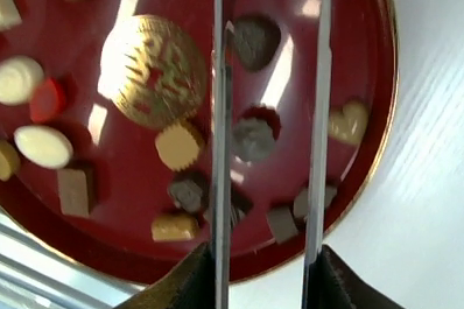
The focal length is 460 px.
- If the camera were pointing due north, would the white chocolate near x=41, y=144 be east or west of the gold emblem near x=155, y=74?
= west
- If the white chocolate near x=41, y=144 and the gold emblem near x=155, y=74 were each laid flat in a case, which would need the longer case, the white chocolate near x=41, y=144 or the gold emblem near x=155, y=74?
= the gold emblem
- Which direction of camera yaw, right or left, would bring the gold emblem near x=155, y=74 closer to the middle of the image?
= left
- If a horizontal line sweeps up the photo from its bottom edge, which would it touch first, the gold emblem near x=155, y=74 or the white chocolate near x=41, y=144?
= the white chocolate
